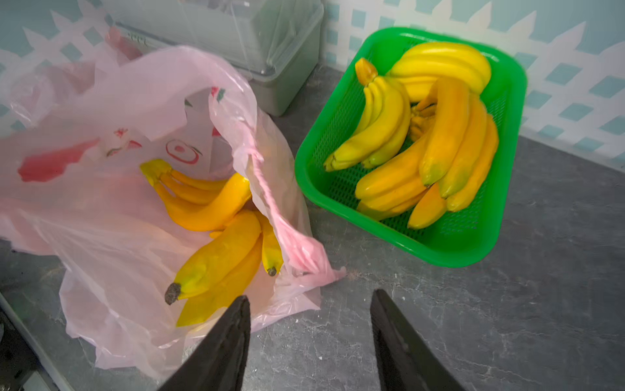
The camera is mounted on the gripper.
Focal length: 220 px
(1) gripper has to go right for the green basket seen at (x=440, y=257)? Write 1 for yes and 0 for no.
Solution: 1
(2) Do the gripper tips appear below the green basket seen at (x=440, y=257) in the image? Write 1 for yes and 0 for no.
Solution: 1.
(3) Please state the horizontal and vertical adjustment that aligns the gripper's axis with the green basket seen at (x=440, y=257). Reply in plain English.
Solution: Shift 0.155 m right and 0.094 m down.
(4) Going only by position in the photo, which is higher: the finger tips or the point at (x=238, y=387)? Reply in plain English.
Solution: In the photo, the finger tips appear higher than the point at (x=238, y=387).
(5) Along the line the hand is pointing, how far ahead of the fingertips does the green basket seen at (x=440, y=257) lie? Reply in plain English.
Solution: 0.136 m along the approach axis.
